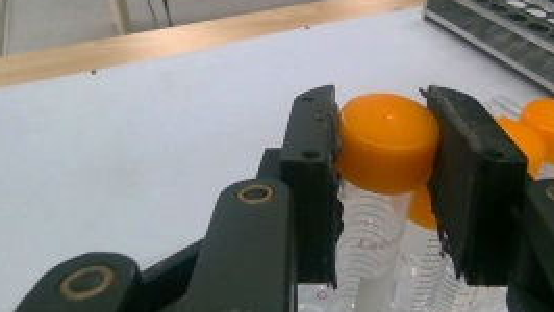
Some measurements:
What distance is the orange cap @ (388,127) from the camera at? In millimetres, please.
About 100 millimetres
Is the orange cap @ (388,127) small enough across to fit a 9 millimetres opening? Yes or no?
No
